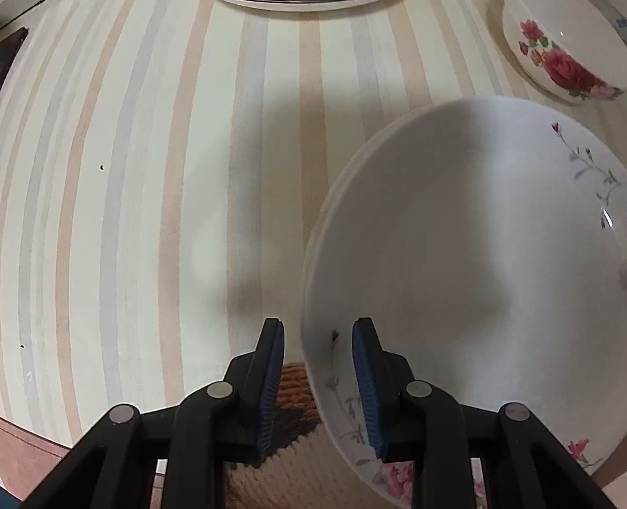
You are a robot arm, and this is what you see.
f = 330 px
Question: Can you estimate how far point <153, 430> is from point <550, 174>? In centimeters, please. Round it. Tell me briefly.
Answer: Close to 21 cm.

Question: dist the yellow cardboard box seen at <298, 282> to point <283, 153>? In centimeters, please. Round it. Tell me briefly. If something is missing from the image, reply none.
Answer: none

